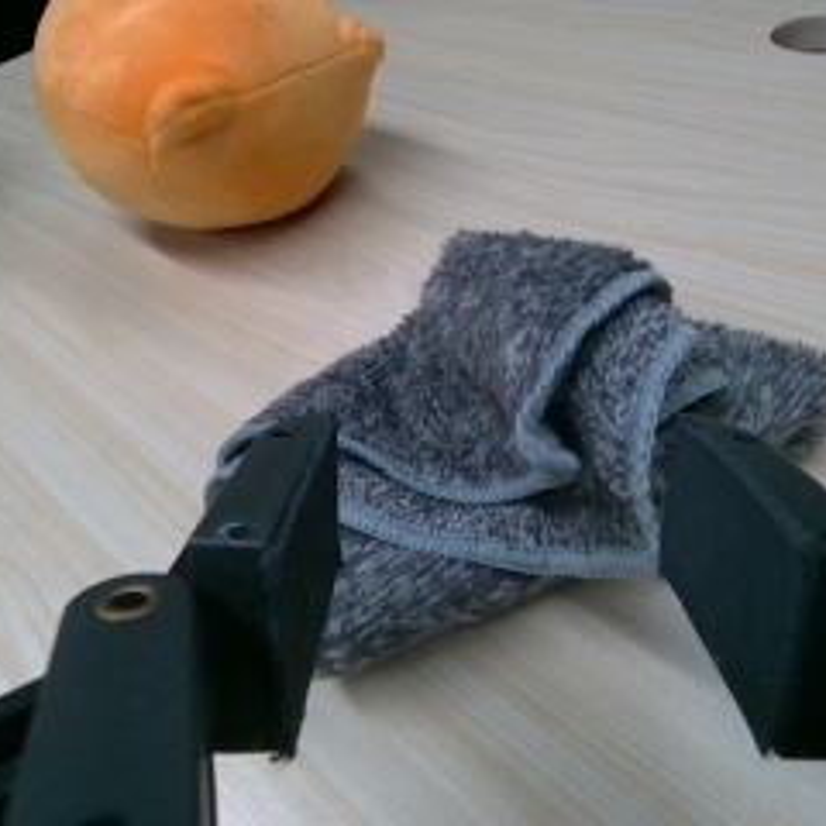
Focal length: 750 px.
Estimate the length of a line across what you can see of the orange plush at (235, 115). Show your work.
Actual size ≈ 12.5 cm
Edges: (43, 115), (363, 115)
Apparent size = 363 - 43 = 320 px
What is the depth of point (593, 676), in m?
0.170
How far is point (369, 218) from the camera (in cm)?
33.0
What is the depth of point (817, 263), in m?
0.257
